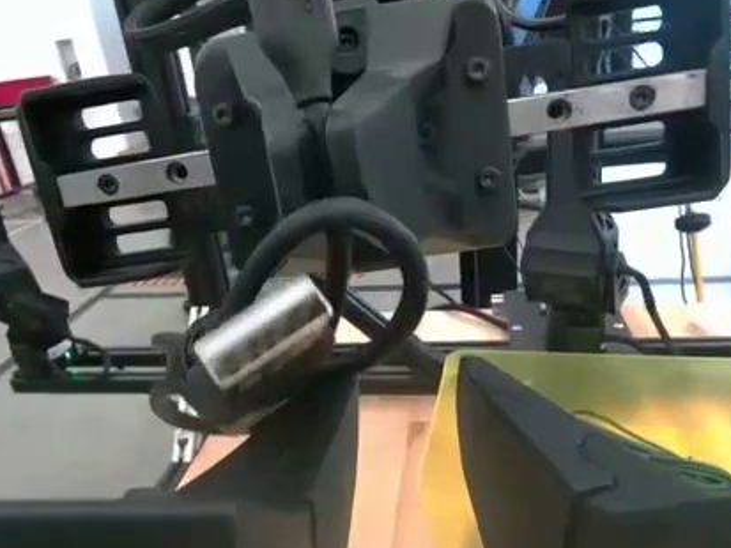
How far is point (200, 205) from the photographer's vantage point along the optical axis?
0.16 metres

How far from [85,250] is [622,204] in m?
0.15

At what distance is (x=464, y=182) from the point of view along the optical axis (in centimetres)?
13.4

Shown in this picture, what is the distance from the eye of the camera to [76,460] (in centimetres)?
190.2

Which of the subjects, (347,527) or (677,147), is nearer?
(347,527)

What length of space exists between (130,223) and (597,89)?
0.437ft

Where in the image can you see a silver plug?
[259, 340]

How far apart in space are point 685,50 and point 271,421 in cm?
14.0

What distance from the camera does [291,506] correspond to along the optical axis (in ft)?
0.17

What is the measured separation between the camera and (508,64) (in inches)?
5.76

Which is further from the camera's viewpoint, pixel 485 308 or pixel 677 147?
pixel 485 308

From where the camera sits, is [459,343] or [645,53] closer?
[645,53]

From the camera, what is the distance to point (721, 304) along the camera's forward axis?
0.67 meters

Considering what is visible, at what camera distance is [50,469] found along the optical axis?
1.87m

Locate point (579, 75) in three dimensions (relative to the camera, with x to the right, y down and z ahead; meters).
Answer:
(0.055, -0.051, 0.150)

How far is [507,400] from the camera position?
8.4 centimetres

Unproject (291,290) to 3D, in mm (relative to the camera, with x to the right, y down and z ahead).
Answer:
(-11, 2, 84)

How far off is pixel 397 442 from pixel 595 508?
1.578ft

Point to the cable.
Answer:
(413, 280)
